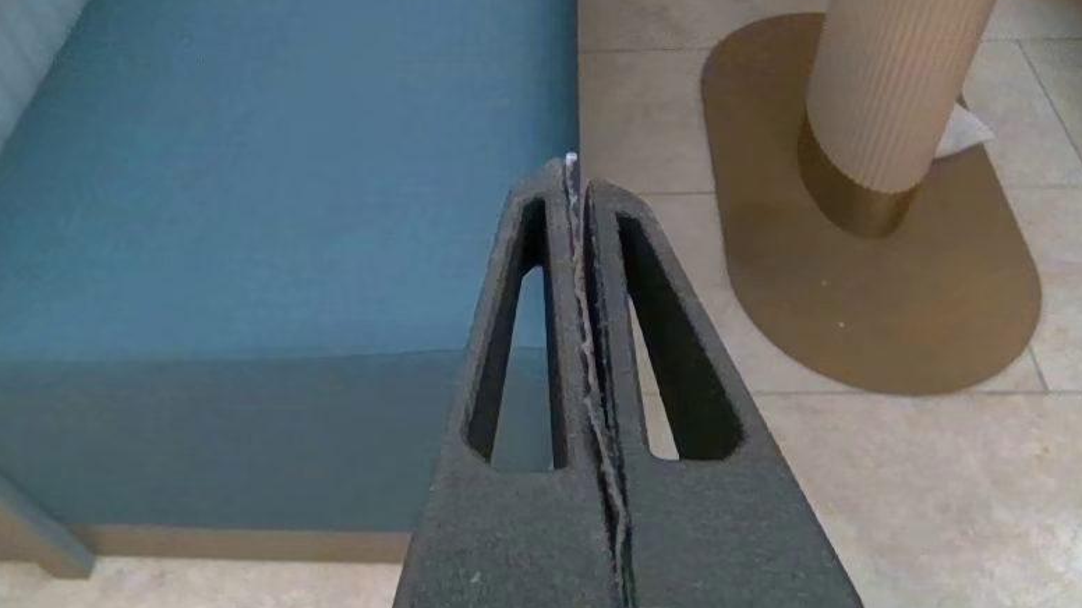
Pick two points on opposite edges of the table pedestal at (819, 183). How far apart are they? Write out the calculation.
Physical size ~ 37.6 cm
Opposite edges: (718, 199), (987, 159)
Size in pixels = sqrt((987 - 718)**2 + (199 - 159)**2) = 272 px
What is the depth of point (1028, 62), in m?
1.364
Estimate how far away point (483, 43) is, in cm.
80.7
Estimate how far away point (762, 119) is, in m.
1.313
